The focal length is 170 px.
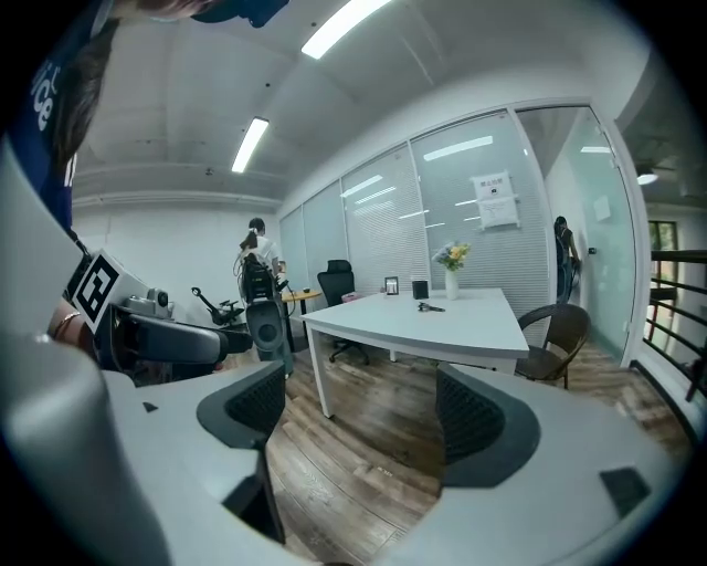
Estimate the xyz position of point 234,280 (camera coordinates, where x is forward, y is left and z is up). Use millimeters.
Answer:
(3114, 2564, 53)

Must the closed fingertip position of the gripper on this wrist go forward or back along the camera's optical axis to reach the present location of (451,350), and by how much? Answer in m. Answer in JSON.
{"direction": "forward", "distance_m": 0.307}

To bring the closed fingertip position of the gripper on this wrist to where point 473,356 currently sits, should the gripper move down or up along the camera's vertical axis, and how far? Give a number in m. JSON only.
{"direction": "down", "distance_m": 0.146}

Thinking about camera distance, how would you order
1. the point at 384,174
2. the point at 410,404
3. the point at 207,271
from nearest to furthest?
the point at 410,404 → the point at 384,174 → the point at 207,271

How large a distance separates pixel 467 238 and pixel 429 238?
368mm

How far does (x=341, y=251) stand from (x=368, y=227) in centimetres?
56.4

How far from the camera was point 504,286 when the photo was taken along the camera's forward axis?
3.718ft

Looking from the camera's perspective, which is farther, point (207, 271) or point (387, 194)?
point (207, 271)

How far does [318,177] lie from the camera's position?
2.546 metres

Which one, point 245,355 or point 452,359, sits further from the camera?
point 245,355

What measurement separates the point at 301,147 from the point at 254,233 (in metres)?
2.463

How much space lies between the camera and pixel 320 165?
2478 mm

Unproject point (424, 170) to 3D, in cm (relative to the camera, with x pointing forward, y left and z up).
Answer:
(144.8, -70.9, 114.2)

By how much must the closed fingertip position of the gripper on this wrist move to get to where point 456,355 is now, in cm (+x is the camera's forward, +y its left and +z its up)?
(30.0, -29.2, -15.1)

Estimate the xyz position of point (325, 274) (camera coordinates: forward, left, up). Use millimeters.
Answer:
(1977, 357, 96)

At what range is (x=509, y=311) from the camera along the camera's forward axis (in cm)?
54.5

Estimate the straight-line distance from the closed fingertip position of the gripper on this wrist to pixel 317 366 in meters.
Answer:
0.983

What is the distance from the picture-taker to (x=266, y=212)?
362.4cm

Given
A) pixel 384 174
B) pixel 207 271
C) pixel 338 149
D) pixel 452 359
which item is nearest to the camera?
pixel 452 359

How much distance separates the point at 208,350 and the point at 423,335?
529 millimetres

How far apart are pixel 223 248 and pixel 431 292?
3875 millimetres

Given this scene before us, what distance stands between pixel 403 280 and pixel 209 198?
376.3 cm

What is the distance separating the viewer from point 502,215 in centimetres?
106.8

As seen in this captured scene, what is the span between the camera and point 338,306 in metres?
1.122

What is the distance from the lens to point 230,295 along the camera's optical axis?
303.7 cm

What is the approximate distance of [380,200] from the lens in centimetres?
184.7
